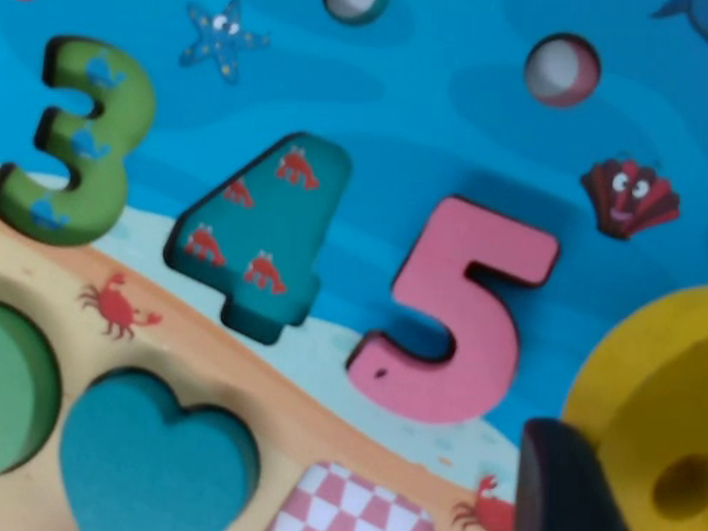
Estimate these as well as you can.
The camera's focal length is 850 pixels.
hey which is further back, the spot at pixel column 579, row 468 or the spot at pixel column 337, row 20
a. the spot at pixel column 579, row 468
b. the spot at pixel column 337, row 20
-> b
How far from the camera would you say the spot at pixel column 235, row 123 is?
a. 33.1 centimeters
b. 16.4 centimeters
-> b
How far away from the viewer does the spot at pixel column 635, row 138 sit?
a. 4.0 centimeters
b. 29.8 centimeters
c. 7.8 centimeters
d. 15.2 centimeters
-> d
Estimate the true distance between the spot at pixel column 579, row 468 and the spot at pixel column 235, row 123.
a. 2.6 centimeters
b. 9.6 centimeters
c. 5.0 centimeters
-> b
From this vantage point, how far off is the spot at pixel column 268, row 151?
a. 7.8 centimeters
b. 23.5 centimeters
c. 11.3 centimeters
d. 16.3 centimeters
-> d
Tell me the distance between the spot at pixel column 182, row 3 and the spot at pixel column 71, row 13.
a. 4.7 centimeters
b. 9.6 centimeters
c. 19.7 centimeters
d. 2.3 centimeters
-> d
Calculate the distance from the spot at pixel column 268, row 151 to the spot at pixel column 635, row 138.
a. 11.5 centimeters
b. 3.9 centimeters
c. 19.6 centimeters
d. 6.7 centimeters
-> d
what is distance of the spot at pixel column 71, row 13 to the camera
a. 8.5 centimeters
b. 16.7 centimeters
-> b
